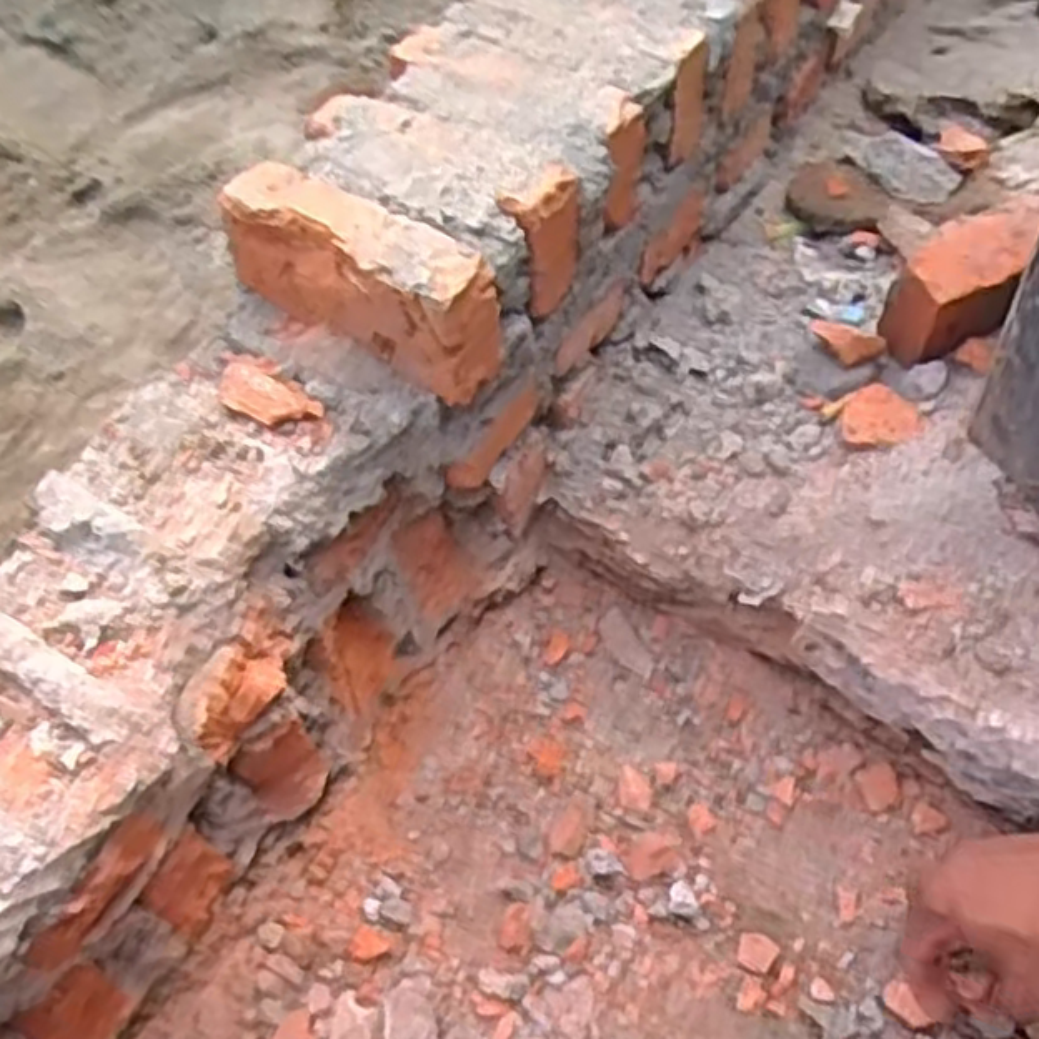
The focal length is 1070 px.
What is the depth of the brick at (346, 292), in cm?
57.0
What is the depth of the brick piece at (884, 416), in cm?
66.0
